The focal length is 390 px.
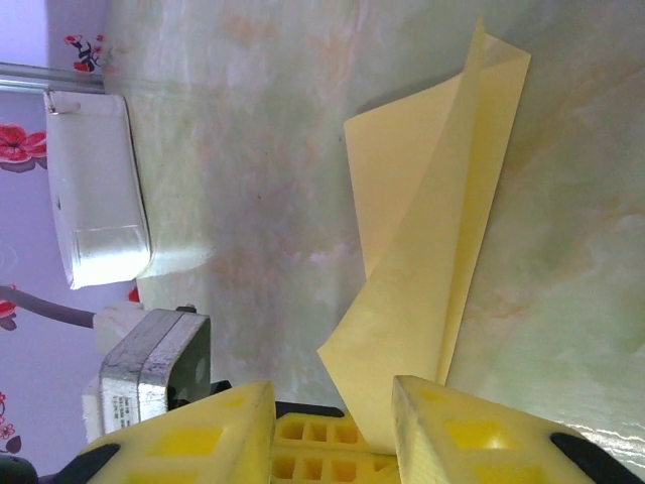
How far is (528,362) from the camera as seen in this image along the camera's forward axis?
5.01 inches

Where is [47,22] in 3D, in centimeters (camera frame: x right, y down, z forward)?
(-42.1, -33.4, 59.0)

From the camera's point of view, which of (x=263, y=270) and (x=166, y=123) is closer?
(x=263, y=270)

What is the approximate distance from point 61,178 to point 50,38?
29.6 cm

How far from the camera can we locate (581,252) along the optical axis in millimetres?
111

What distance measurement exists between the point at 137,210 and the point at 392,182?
45.9 cm

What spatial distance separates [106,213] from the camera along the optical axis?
507 mm

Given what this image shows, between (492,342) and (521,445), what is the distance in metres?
0.08

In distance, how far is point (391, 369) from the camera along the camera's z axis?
13.1 centimetres

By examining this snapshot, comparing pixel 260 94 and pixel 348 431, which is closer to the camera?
pixel 348 431

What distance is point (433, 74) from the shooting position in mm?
143

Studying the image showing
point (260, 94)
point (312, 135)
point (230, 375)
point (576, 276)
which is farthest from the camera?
point (230, 375)

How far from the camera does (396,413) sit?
0.09 meters

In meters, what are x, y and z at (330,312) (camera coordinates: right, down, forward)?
(0.003, 0.038, 0.213)

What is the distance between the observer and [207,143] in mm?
325

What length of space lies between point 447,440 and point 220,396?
0.151 ft

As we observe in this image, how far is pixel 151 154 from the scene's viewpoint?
0.47 m
